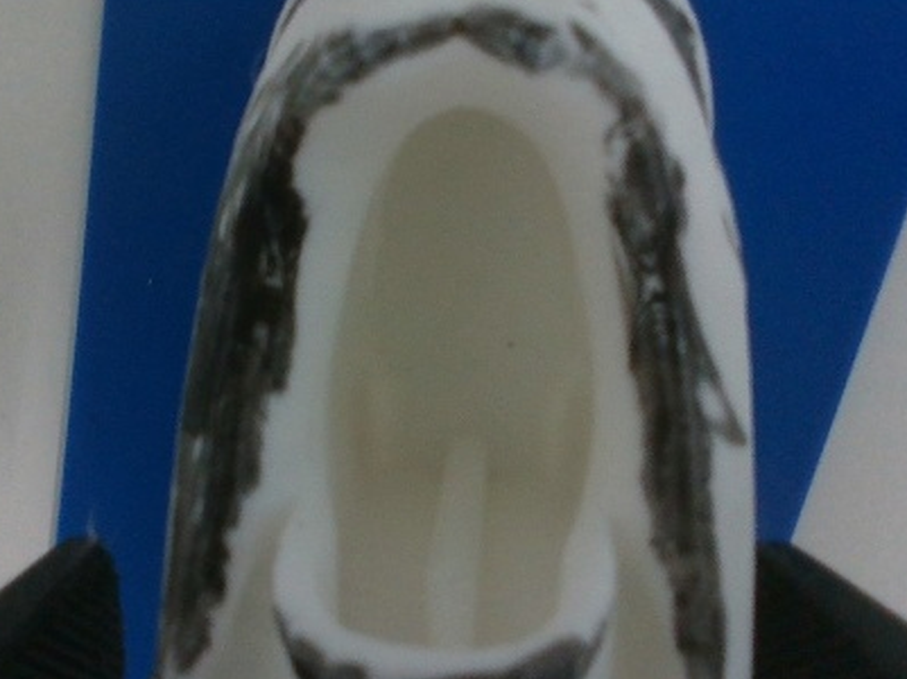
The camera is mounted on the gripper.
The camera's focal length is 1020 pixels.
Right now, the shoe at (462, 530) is 2.9 centimetres from the gripper tips.
